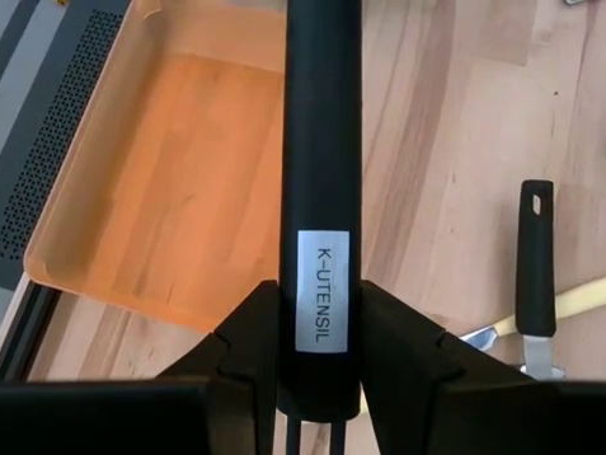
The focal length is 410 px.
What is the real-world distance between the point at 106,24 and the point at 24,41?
43.63 inches

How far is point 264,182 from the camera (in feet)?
1.202

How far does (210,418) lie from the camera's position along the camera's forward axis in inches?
1.50

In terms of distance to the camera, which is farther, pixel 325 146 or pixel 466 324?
pixel 466 324

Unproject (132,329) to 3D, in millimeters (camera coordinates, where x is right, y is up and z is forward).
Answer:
(-143, -86, 336)

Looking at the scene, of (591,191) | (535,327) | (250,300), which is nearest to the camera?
(250,300)

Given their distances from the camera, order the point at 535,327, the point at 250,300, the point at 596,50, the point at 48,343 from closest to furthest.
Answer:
the point at 250,300, the point at 535,327, the point at 48,343, the point at 596,50

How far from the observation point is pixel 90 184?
13.24 inches

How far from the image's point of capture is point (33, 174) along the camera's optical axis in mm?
548

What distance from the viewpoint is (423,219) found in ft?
1.172

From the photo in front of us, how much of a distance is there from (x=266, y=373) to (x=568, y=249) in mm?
357

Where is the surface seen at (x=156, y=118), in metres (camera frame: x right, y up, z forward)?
(-0.138, 0.103, 0.382)

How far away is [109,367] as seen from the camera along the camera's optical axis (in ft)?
1.078

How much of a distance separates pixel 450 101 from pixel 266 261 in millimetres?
223

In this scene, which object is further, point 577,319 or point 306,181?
point 577,319

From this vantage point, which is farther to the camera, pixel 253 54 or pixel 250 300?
pixel 253 54

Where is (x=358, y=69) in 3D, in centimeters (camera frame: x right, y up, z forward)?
(1.4, 4.0, 10.5)

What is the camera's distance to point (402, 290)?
343 millimetres

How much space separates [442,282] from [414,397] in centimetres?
29.5

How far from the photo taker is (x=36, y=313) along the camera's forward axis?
0.325 meters

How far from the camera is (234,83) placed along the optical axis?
1.281 feet

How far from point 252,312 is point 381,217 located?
0.286 meters

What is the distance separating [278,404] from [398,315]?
3.6 cm
